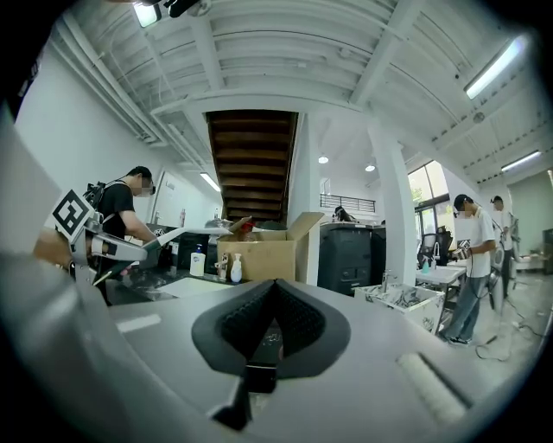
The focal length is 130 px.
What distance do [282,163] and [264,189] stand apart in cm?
63.6

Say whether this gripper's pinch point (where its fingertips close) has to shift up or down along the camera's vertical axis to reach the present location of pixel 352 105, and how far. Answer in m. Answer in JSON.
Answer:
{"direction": "up", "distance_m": 1.371}

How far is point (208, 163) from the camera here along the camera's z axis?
2.517 m

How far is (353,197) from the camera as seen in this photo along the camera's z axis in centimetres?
591.3

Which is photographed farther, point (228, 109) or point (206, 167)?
point (206, 167)

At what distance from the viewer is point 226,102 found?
46.48 inches

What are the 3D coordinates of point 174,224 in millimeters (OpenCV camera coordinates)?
(-2405, 156, 2614)

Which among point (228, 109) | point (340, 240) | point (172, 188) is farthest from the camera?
point (172, 188)

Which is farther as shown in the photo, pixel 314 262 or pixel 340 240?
pixel 340 240

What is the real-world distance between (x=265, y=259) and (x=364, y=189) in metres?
7.082

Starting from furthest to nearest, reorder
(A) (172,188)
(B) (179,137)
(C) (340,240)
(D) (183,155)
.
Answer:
(A) (172,188)
(D) (183,155)
(B) (179,137)
(C) (340,240)

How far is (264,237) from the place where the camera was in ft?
4.421

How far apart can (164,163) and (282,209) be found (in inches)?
106.93

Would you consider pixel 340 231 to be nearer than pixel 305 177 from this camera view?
Yes

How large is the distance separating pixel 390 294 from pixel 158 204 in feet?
11.939

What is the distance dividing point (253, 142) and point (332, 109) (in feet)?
3.783

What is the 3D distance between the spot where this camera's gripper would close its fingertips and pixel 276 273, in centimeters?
75.8

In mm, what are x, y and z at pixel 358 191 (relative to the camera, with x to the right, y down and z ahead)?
(4081, -1328, 5941)

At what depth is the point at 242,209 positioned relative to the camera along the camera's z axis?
2788mm

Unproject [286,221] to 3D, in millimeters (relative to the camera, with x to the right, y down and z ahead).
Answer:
(199, 89, 2873)

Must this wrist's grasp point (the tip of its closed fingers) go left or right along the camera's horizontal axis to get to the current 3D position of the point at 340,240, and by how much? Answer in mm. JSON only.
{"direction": "right", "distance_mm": 598}

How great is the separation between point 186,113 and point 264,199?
1902mm

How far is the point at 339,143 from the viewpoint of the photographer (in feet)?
13.641

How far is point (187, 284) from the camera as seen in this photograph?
58.2 cm

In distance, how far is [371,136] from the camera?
4.256 ft

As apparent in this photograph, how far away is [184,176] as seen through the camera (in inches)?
109.72

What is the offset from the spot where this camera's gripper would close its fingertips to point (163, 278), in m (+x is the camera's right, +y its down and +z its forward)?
(-0.644, 0.292, 0.463)
